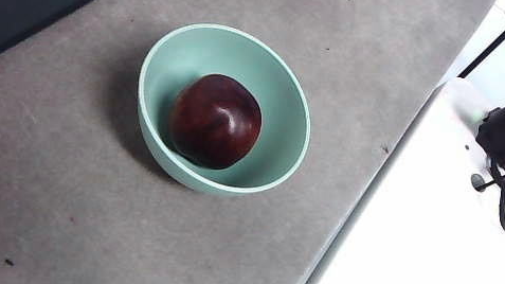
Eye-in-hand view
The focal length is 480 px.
Question: Along a one-metre shelf, which could you line up fewer of, end to end: the bowl @ x=195, y=51 or the apple?
Answer: The bowl.

Question: Would a computed width ratio of the apple over the bowl @ x=195, y=51 below one be a mistake?
Answer: No.

